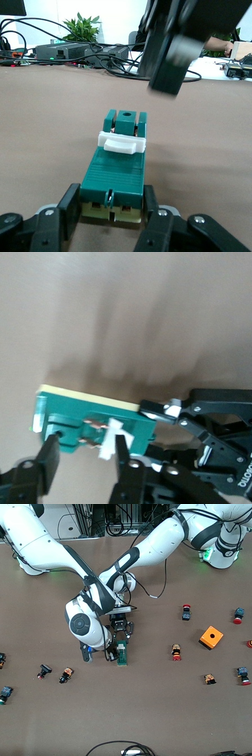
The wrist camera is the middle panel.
How far apart are the jaw tips and the load switch at <88, 422>?
1.5 inches

